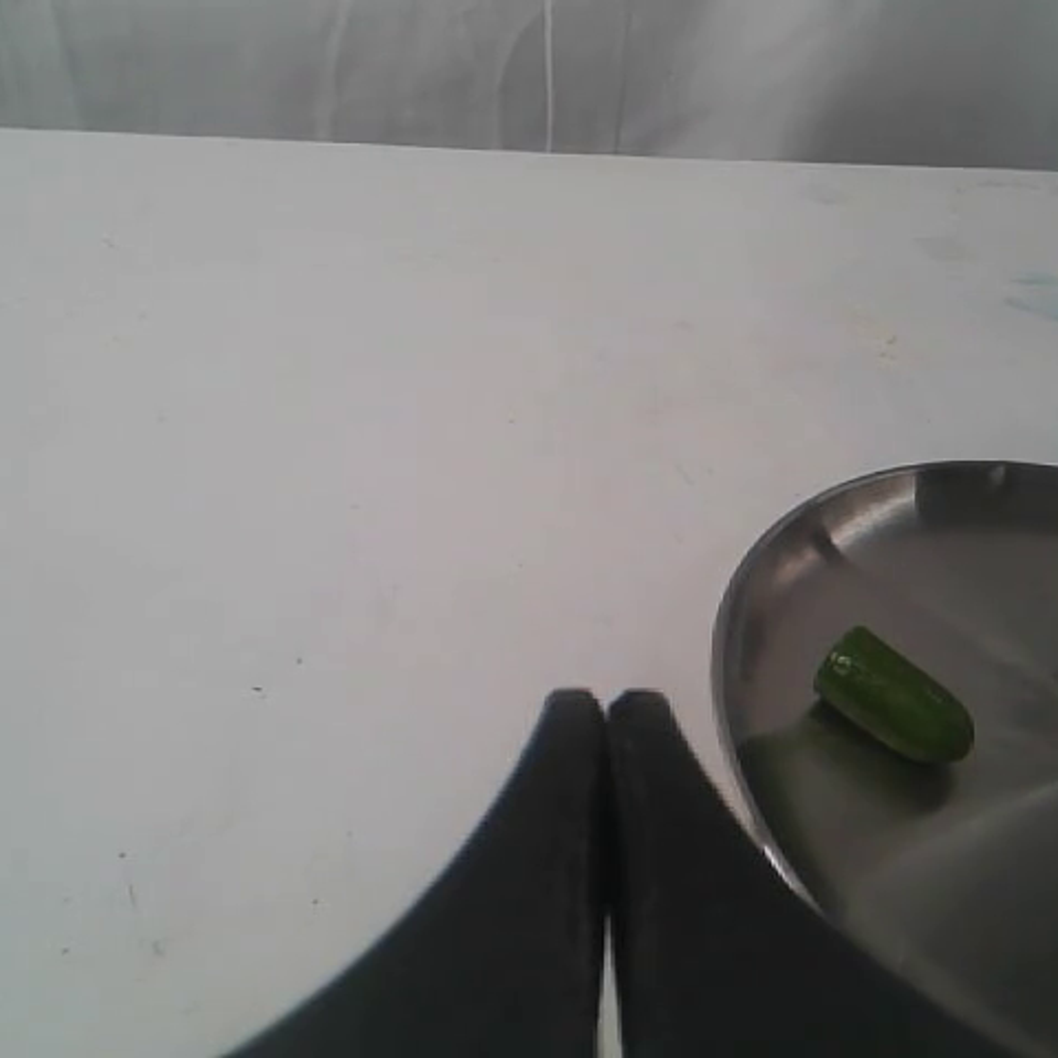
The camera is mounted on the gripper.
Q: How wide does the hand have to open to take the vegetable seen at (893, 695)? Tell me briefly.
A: A grasp on the vegetable seen at (893, 695) requires a jaw opening of about 2.4 cm.
